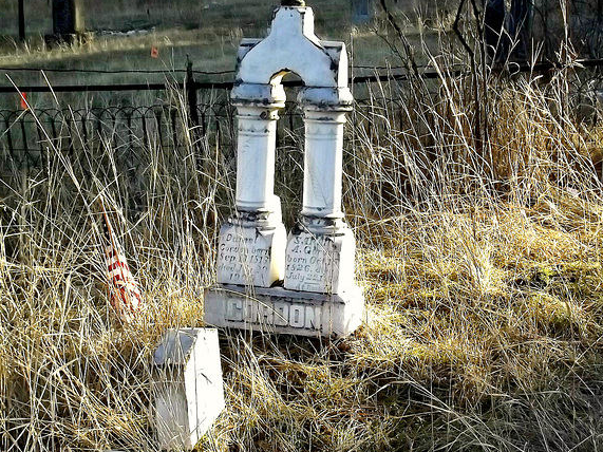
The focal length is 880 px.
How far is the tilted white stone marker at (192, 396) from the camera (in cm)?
279.3
